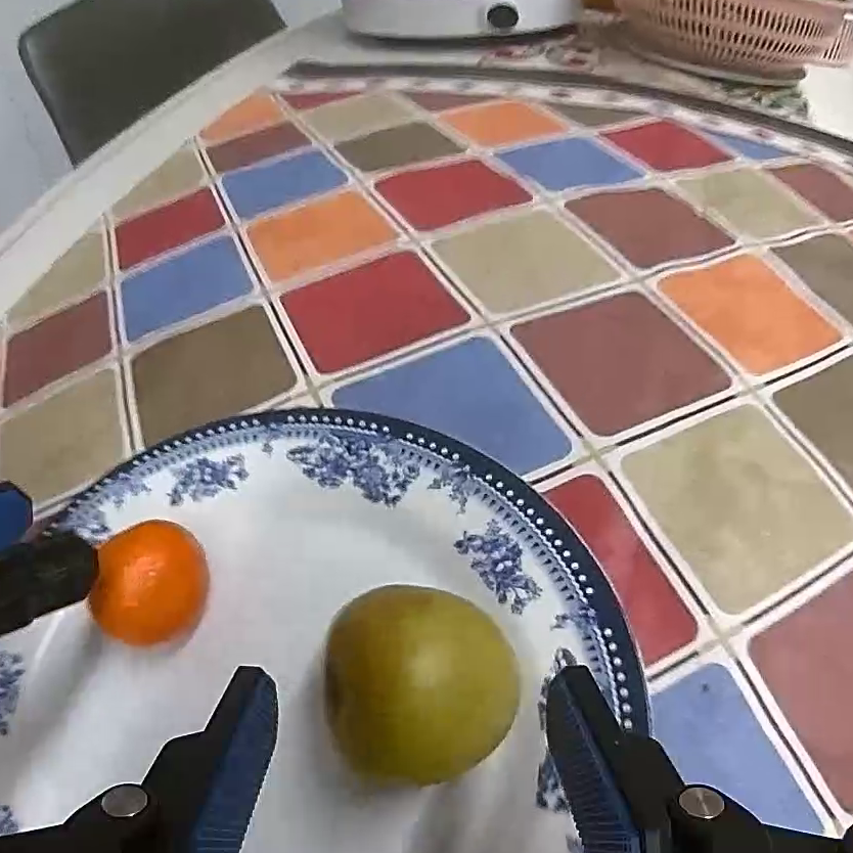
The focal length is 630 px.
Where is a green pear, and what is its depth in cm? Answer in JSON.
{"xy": [421, 672], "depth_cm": 12.7}
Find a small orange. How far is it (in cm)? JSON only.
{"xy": [148, 593], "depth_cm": 16.4}
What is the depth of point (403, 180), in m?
0.323
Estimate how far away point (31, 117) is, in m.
0.738
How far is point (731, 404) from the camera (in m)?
0.214
